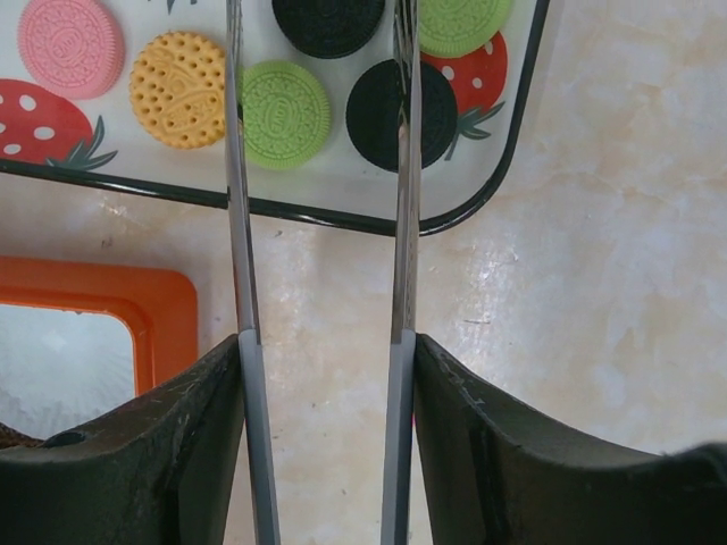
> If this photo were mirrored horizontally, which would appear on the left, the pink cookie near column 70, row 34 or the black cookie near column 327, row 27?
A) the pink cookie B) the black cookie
B
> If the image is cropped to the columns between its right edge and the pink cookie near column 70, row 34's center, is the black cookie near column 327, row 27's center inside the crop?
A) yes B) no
A
